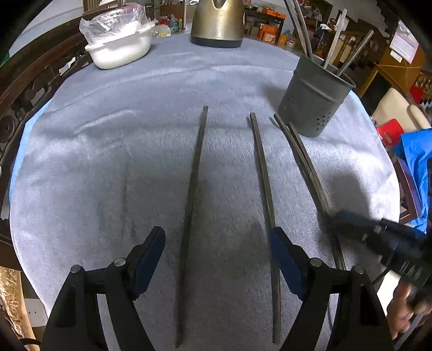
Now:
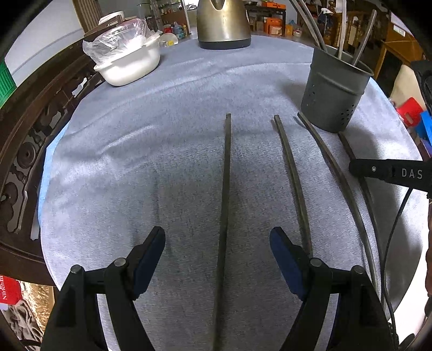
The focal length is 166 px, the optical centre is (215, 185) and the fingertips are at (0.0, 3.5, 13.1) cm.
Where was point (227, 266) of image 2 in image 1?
[190, 252]
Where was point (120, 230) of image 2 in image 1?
[87, 211]
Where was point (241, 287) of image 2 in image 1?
[204, 275]
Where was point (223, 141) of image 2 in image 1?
[197, 132]
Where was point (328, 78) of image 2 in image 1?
[309, 84]
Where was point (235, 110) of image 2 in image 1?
[213, 104]
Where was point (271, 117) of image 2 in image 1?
[247, 114]
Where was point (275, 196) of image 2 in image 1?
[242, 188]
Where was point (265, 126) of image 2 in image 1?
[240, 122]
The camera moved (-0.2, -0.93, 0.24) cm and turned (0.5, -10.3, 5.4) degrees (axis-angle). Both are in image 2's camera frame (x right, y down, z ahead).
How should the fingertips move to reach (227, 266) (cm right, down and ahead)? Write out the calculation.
Same point in image 1: (190, 252)
Lens distortion: too large to triangulate
Estimated depth ≈ 12.2 cm
Right of the camera ≈ 1.0 cm
Down from the camera ≈ 6.5 cm
From the fingertips = (right, down, depth) - fingertips = (1.0, 6.5, 12.2) - (0.0, 3.5, 13.1) = (1.0, 3.0, -0.9) cm
Between the fingers? no
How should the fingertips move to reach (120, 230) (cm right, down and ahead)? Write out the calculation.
Same point in image 1: (87, 211)
Lens distortion: too large to triangulate
Estimated depth ≈ 14.3 cm
Right of the camera ≈ -9.6 cm
Down from the camera ≈ 4.6 cm
From the fingertips = (right, down, depth) - fingertips = (-9.6, 4.6, 14.3) - (0.0, 3.5, 13.1) = (-9.6, 1.1, 1.2) cm
Between the fingers? no
